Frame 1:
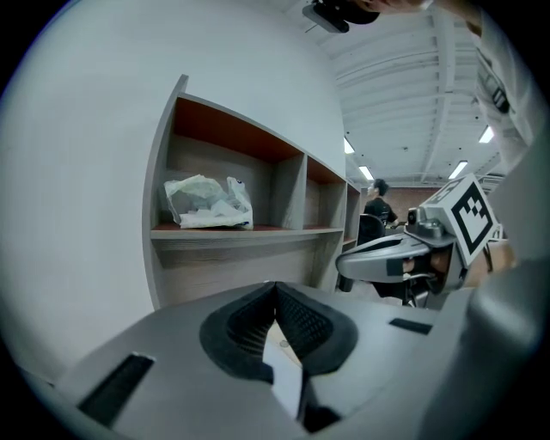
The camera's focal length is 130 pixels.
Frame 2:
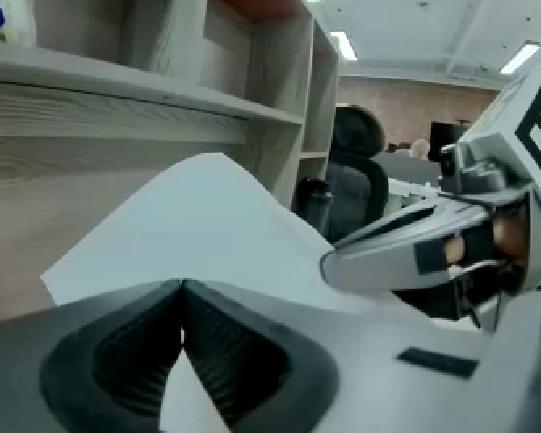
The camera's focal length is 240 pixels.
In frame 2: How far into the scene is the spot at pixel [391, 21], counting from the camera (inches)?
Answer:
108.5
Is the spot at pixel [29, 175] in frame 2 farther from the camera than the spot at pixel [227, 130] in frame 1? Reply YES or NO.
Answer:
NO
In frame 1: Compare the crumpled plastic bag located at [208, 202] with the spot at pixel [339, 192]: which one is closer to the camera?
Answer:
crumpled plastic bag located at [208, 202]
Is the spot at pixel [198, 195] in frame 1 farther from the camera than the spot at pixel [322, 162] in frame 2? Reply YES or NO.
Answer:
NO
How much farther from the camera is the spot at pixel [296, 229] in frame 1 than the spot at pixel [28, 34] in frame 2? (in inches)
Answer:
10.2
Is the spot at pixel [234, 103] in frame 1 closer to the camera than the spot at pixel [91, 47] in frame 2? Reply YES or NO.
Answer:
NO
